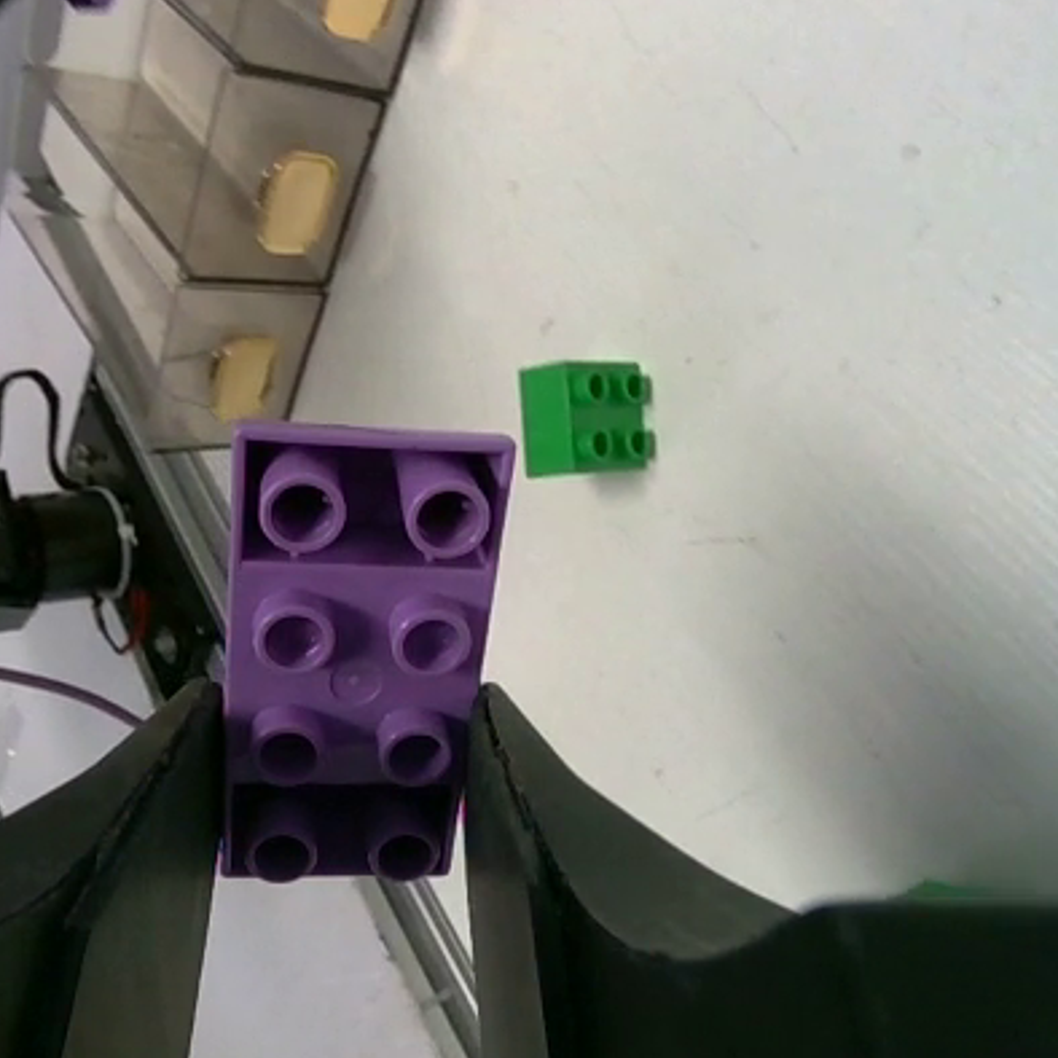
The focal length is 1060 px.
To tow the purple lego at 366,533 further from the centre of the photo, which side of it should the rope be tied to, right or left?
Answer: left
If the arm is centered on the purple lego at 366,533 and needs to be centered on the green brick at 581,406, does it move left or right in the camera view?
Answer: right
